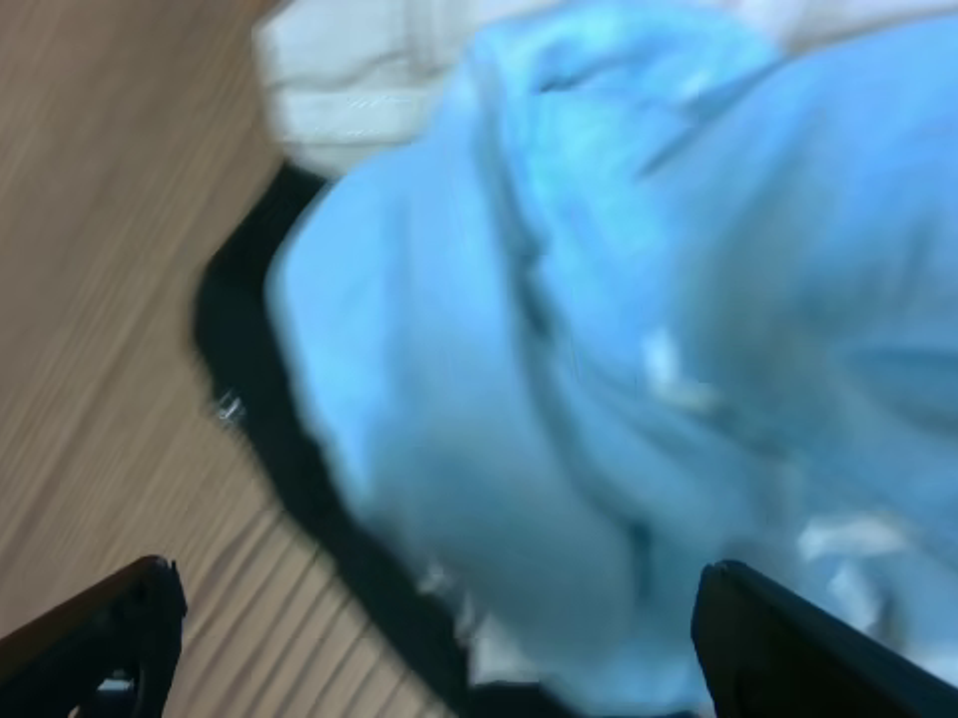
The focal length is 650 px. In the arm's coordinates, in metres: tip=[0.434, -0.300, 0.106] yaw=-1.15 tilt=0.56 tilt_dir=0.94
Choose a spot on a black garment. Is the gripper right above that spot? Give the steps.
Black garment: at (236, 346)
Going straight down, the gripper lands at: (521, 510)
Offset right in the image ≈ -0.095 m
Offset up in the image ≈ 0.044 m
Image right, in the arm's axes = (cos(yaw), sin(yaw)) = (cos(-1.15), sin(-1.15)) = (0.408, -0.913)
Image up, in the arm's axes = (-sin(yaw), cos(yaw)) = (0.913, 0.408)
Move = offset right × image right + offset up × image up = -0.095 × (0.408, -0.913) + 0.044 × (0.913, 0.408) = (0.001, 0.105) m
Goal = tip + move = (0.434, -0.300) + (0.001, 0.105) = (0.435, -0.195) m
Length of the move = √(0.001² + 0.105²) = 0.105 m
Lined up (within 0.02 m)? 0.105 ≥ 0.02, so no
